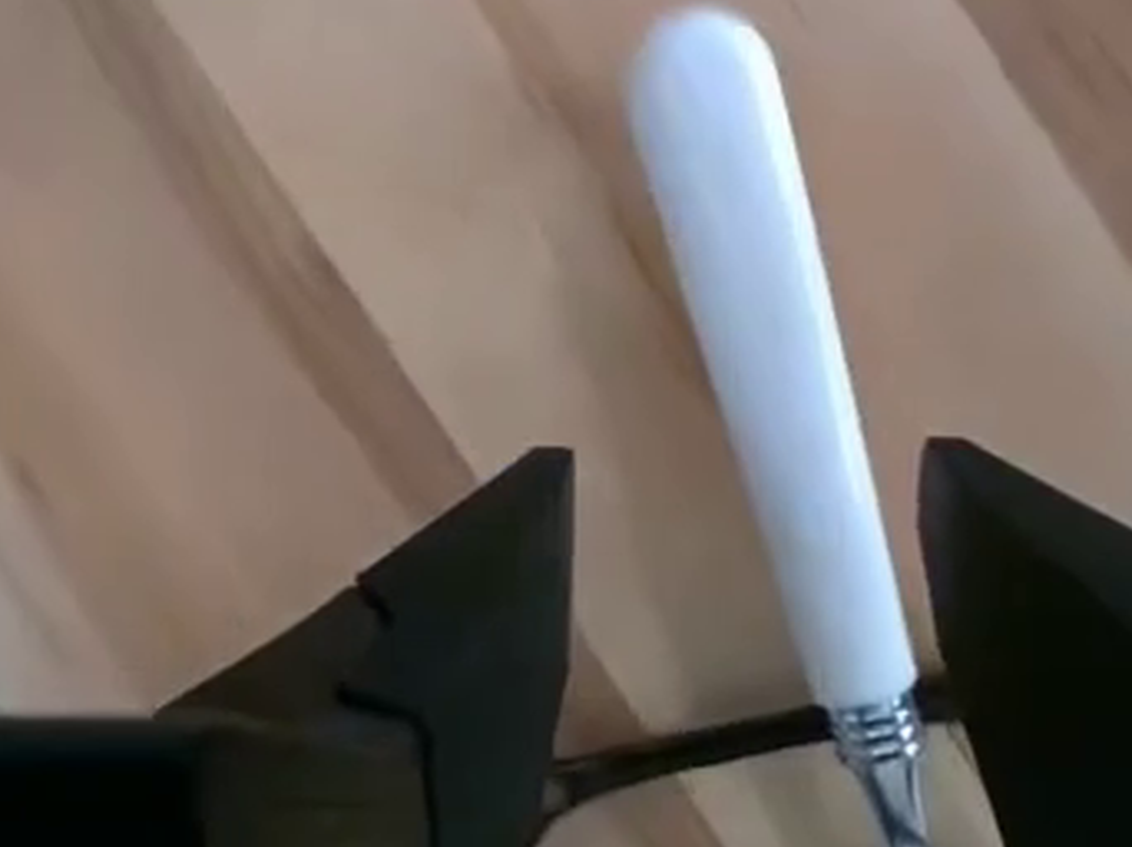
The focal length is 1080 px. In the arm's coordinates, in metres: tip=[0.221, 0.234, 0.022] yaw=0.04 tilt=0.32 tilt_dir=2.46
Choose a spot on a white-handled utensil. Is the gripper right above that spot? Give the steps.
White-handled utensil: pixel (753, 421)
Spot straight below the gripper: (780, 434)
Gap right in the picture ≈ -0.004 m
Gap up in the picture ≈ 0.001 m
Picture right, in the arm's axes = (cos(yaw), sin(yaw)) = (cos(0.04), sin(0.04)) = (0.999, 0.040)
Picture up, in the arm's axes = (-sin(yaw), cos(yaw)) = (-0.040, 0.999)
Move = gap right · picture right + gap up · picture up = -0.004 · (0.999, 0.040) + 0.001 · (-0.040, 0.999) = (-0.004, 0.001) m
New position = tip + move = (0.221, 0.234) + (-0.004, 0.001) = (0.217, 0.235) m
Distance to move = √((-0.004)² + 0.001²) = 0.004 m
Lined up (within 0.02 m)? 0.004 < 0.02, so yes
